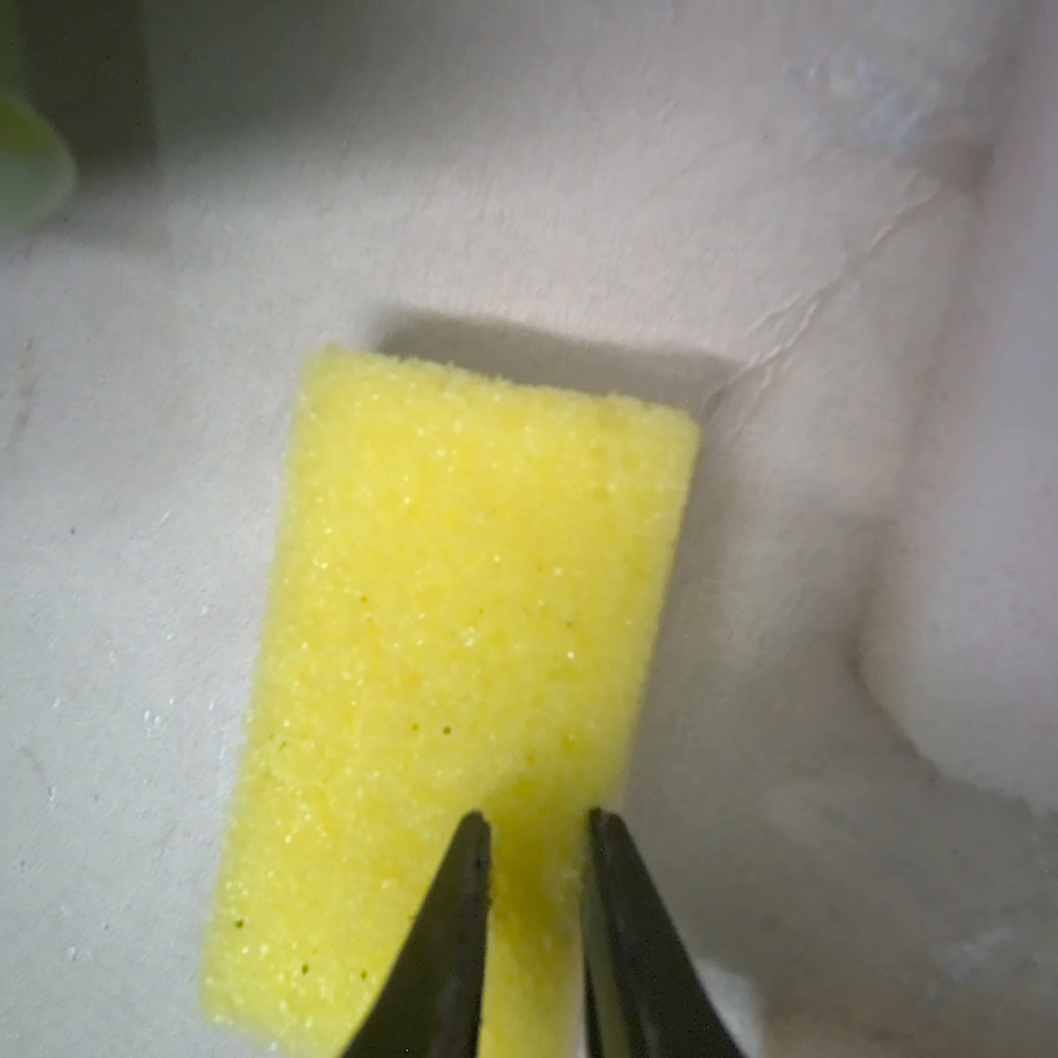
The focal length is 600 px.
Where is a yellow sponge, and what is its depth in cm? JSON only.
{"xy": [483, 504], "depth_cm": 9.5}
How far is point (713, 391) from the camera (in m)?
0.105
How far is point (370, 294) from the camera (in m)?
0.121
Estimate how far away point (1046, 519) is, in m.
0.072
